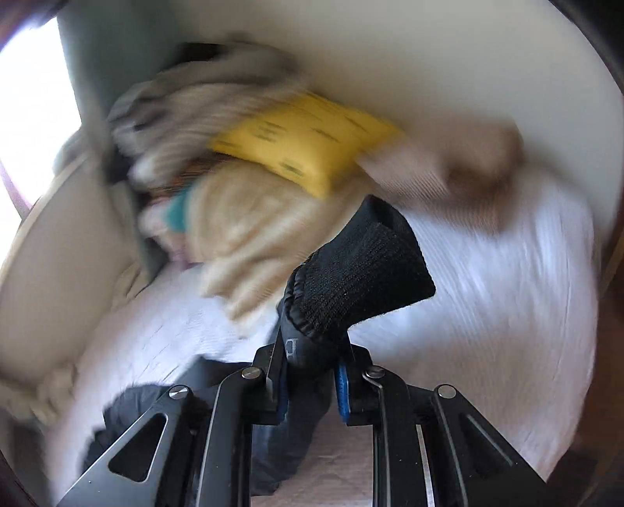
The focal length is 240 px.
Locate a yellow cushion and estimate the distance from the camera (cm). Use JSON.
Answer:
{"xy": [304, 144], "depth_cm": 35.9}

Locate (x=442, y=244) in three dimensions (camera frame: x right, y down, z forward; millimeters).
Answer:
(164, -28, 262)

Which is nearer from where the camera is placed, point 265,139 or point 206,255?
point 265,139

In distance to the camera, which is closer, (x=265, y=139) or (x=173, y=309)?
(x=265, y=139)

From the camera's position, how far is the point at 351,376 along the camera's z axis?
78 mm

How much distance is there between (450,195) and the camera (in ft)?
0.852

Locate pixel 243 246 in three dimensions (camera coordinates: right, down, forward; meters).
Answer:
(-0.103, -0.033, 0.373)

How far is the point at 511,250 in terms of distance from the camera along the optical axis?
0.676 ft

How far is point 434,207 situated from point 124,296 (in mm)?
914

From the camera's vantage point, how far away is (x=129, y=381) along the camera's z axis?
0.373 meters

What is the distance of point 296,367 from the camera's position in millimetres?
92

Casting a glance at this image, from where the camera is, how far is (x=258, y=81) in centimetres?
46.8

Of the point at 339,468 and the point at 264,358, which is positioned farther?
the point at 339,468

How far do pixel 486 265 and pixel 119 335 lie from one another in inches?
33.09

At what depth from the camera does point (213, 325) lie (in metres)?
0.375

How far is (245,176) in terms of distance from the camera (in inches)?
17.54

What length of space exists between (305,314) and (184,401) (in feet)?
0.172

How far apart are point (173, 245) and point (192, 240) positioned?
0.058 metres
